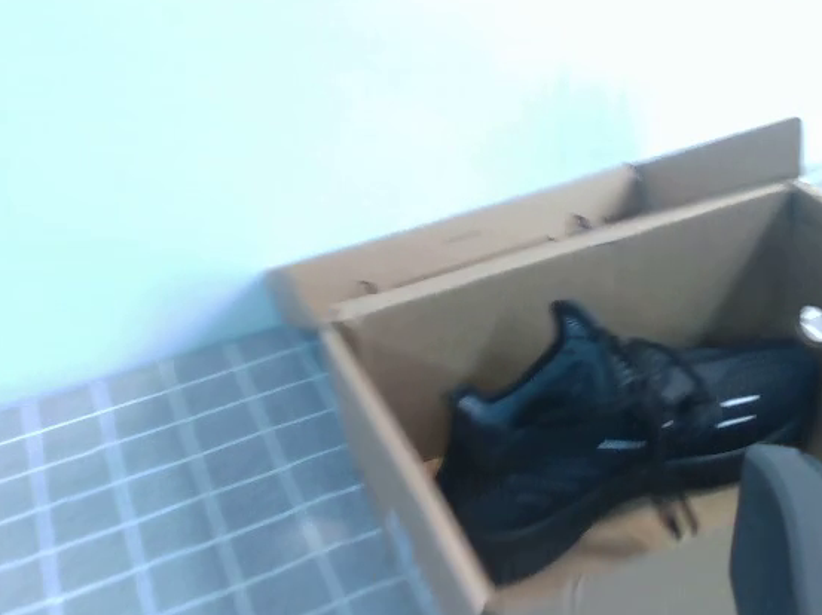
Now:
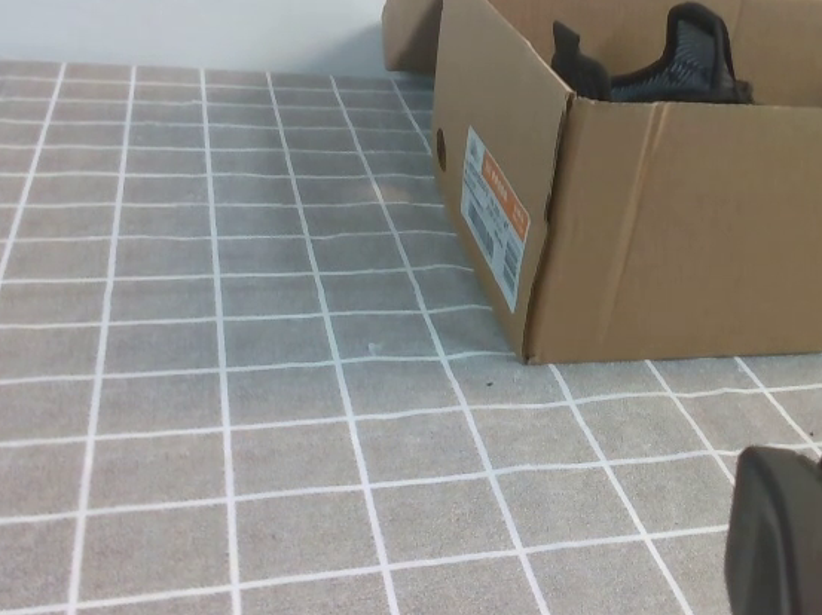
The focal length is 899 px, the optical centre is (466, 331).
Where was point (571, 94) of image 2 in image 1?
[485, 603]
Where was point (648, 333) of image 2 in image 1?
out of view
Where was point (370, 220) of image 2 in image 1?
[313, 587]
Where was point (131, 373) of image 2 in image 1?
out of view
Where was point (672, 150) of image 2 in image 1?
[598, 603]
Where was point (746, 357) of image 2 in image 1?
out of view
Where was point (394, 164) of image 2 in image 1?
[319, 474]
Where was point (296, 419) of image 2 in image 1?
out of view
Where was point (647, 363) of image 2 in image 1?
out of view
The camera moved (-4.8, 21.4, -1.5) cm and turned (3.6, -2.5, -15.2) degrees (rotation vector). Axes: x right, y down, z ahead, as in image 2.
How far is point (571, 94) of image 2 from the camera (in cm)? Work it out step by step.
Match in image 1: (485, 603)
Lens distortion: small
Corrected for the turn = (485, 603) rotated by (-3.6, 2.5, 15.2) degrees = (444, 666)
Shift in y = 666 - 94 = 572 px
Pixels from centre = 666 - 331 = 335 px
Depth = (focal length × move down - pixels from centre × move ahead) / shift = (899 × 21.4 - 335 × (-1.5)) / 572 = (19238.6 - (-502.5)) / 572 = 19741.1 / 572 = 34.5 cm
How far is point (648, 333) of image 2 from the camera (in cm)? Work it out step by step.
Match in image 1: out of view, so can't triangulate
Depth ≈ 41.7 cm
